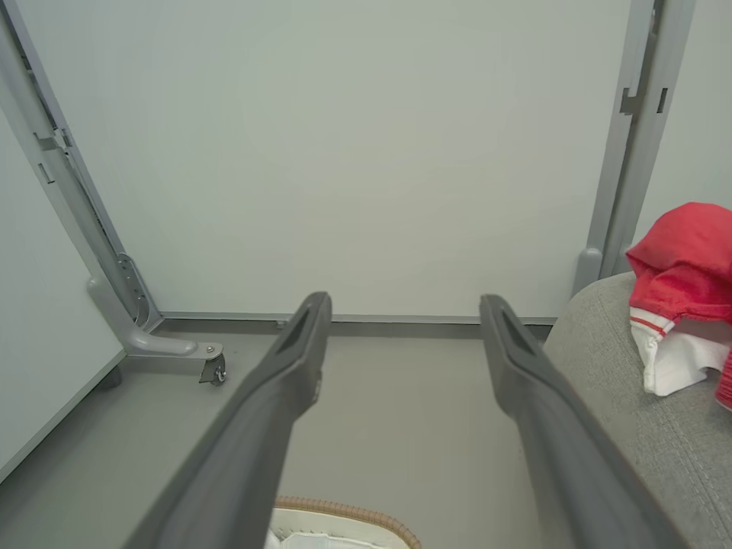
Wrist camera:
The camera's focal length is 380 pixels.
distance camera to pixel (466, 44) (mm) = 583
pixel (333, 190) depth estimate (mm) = 742
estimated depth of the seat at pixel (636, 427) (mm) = 270
